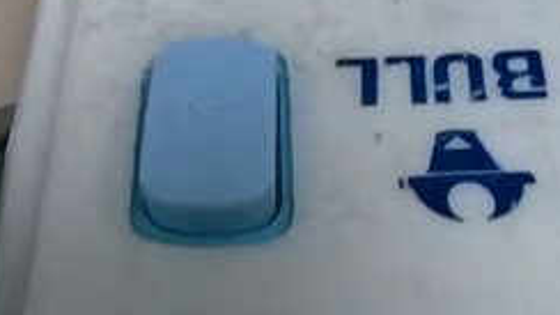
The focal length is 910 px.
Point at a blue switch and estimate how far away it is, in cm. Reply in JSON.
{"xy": [214, 136], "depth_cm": 7.1}
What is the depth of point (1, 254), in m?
0.069
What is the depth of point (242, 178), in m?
0.069
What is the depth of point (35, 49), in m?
0.083
